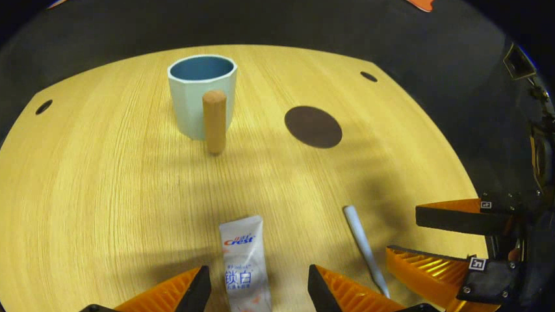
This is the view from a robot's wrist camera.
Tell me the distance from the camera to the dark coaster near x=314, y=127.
32.8 cm.
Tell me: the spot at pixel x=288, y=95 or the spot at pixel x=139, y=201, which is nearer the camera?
The spot at pixel x=139, y=201.
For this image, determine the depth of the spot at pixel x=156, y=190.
20.9 cm.
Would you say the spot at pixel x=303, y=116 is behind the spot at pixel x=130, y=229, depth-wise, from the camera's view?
Yes.
